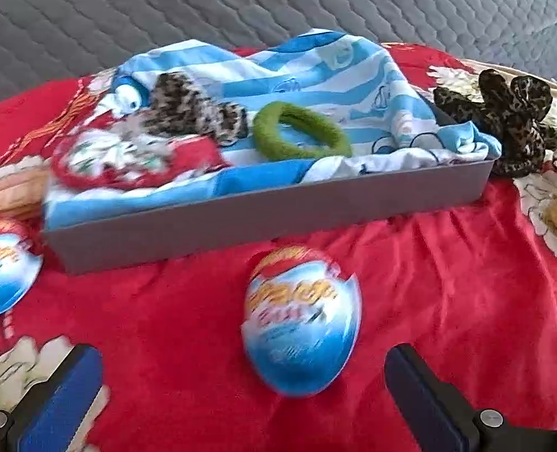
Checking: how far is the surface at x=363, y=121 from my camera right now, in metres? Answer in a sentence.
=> Seen from the camera, the surface at x=363, y=121 lies at a depth of 0.300 m.
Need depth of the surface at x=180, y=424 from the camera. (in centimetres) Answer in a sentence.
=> Looking through the camera, the surface at x=180, y=424 is about 12.2 cm away.
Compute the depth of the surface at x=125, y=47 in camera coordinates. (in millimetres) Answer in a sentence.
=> The camera sees the surface at x=125, y=47 at a depth of 517 mm.
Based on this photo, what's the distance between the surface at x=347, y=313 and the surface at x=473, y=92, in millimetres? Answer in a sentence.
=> The surface at x=473, y=92 lies at a distance from the surface at x=347, y=313 of about 405 mm.
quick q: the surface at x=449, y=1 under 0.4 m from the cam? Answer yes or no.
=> no
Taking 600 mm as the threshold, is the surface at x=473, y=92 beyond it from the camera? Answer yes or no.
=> no
